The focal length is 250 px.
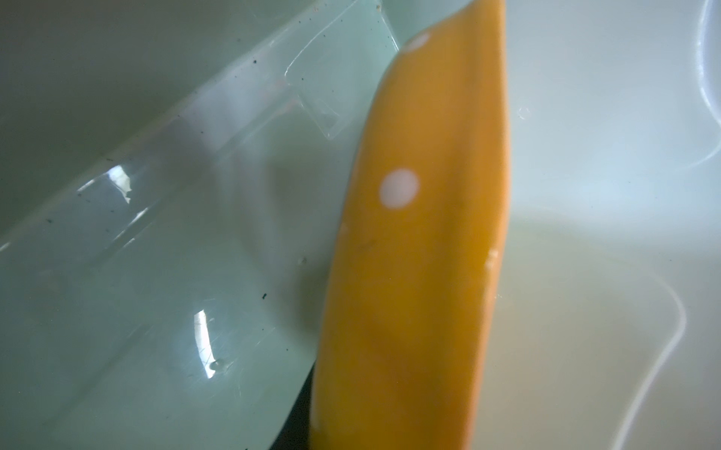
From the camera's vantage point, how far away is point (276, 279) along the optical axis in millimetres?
159

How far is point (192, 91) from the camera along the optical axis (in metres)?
0.121

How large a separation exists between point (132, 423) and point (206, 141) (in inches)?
5.37

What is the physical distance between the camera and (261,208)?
0.485ft

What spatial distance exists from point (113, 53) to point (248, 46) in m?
0.056

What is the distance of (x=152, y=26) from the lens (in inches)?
4.32

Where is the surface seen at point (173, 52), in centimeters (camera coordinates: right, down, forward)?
(-8.3, -7.2, 11.5)

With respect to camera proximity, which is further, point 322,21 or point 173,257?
point 322,21

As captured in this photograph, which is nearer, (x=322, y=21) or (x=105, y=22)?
(x=105, y=22)

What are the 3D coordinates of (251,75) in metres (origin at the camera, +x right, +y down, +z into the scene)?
(-0.055, -0.073, 0.135)

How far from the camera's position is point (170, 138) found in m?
0.119

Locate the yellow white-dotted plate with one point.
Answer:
(421, 233)

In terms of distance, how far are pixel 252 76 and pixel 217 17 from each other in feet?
0.087

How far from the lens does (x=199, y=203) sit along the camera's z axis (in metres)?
0.129

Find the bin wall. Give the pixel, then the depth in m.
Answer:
[156,273], 0.122 m

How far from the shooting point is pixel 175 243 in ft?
0.412

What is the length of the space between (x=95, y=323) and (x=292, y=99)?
0.141 metres

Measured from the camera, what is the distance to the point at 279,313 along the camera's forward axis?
16.2cm

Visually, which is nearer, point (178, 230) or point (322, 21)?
point (178, 230)
